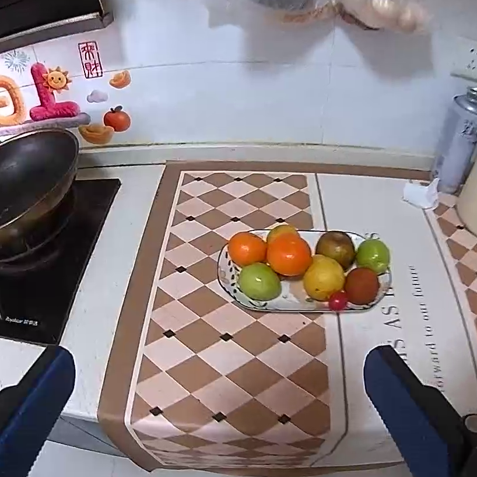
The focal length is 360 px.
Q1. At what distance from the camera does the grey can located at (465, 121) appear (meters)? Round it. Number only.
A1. 0.56

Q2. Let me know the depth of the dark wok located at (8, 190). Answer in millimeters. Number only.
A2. 654

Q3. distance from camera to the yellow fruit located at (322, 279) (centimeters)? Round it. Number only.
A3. 48

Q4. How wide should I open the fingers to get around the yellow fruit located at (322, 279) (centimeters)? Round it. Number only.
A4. 5

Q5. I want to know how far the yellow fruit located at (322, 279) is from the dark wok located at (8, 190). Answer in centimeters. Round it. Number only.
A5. 63

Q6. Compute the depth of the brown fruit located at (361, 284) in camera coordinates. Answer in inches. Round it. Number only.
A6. 19

